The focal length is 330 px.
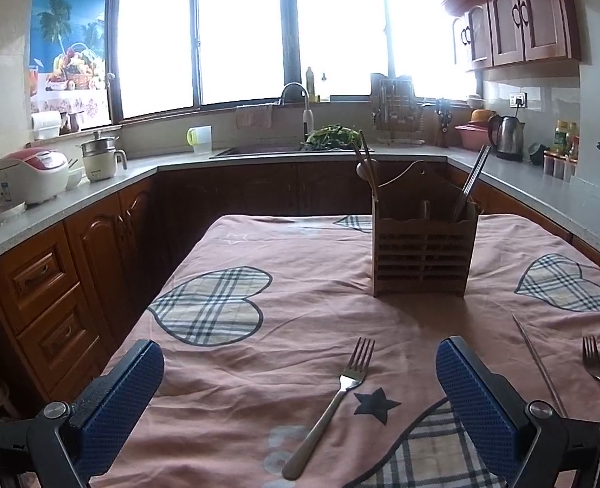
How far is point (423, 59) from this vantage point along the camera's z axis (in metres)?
1.911

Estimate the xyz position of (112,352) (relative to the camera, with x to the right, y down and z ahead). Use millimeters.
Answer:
(-753, 438, 1148)

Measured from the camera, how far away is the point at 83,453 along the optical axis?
0.055m

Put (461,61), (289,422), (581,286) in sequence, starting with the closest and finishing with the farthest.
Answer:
1. (289,422)
2. (581,286)
3. (461,61)

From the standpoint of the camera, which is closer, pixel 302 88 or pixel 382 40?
pixel 302 88

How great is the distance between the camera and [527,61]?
0.976 metres

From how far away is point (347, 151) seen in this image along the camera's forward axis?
152.0 centimetres

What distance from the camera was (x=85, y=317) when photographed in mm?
1005

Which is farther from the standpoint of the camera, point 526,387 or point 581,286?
point 581,286

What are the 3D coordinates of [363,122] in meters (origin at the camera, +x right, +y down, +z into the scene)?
(0.386, -0.731, 1.910)

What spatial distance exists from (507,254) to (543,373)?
338 millimetres

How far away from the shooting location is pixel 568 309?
373 mm

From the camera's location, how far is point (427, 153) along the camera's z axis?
148.6 cm

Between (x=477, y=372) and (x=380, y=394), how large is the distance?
24.1 cm

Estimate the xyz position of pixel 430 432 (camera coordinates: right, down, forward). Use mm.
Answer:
(116, 167, 248)

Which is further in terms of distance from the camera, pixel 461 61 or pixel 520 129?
pixel 461 61

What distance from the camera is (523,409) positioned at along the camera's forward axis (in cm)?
6.3

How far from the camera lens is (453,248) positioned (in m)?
0.428

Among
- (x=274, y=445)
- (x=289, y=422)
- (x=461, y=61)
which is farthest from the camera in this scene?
(x=461, y=61)

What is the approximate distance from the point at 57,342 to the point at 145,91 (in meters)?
1.940

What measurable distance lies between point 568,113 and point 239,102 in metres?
1.945

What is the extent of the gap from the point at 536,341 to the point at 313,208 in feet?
4.300

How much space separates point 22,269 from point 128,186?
67.7 centimetres
